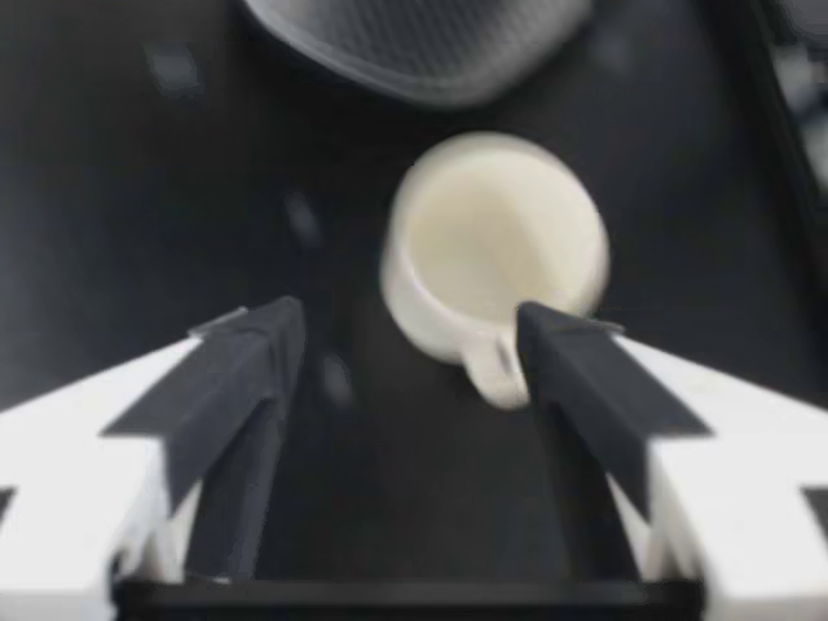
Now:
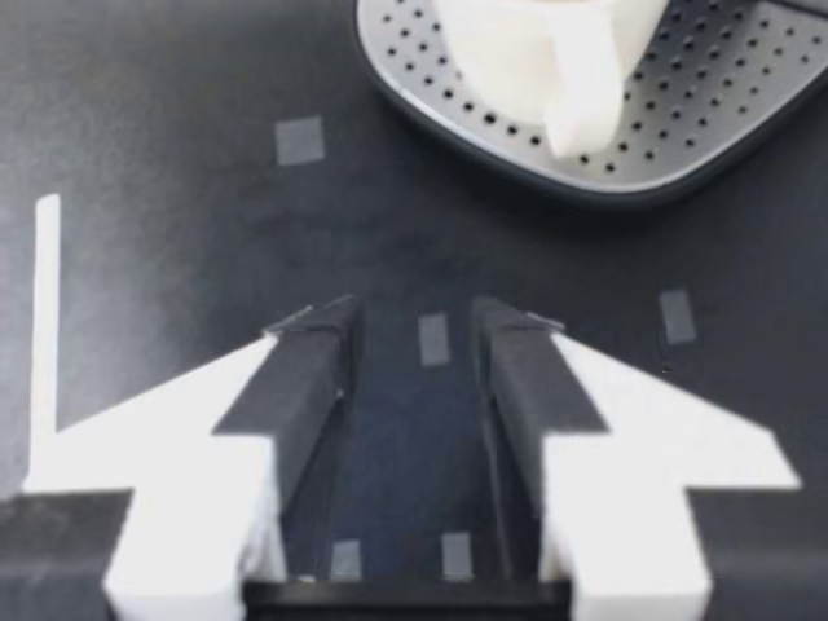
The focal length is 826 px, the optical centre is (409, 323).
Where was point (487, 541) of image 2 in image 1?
[361, 361]
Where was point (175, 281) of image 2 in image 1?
[67, 177]
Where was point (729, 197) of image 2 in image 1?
[506, 105]
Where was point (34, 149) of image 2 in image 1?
out of view
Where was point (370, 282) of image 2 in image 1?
[244, 172]
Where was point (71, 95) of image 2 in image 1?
out of view
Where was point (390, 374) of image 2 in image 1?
[269, 243]
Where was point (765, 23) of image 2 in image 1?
out of view
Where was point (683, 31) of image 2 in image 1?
out of view
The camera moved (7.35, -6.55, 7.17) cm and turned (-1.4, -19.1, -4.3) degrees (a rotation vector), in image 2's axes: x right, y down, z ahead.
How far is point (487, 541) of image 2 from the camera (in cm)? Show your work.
Same point in image 1: (361, 361)
Lens distortion: small
With the camera's turn undone = (361, 361) rotated by (1.4, 19.1, 4.3) degrees = (640, 348)
Parallax in y = 348 − 541 = -193 px
Pixels from centre = 348 − 323 = 25 px
Depth = (focal length × move down − pixels from centre × move ahead) ÷ parallax = (826 × (-6.55) − 25 × 7.17) ÷ (-193) = (-5410.3 − 179.25) ÷ (-193) = -5589.55 ÷ (-193) = 29.0 cm
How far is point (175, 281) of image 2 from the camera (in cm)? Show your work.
Same point in image 1: (67, 177)
Lens distortion: small
With the camera's turn undone = (67, 177) rotated by (1.4, 19.1, 4.3) degrees = (370, 154)
Parallax in x = 370 − 175 = 195 px
Pixels from centre = 370 − 409 = -39 px
Depth = (focal length × move right − pixels from centre × move ahead) ÷ parallax = (826 × 7.35 − (-39) × 7.17) ÷ 195 = (6071.1 − (-279.63)) ÷ 195 = 6350.73 ÷ 195 = 32.6 cm
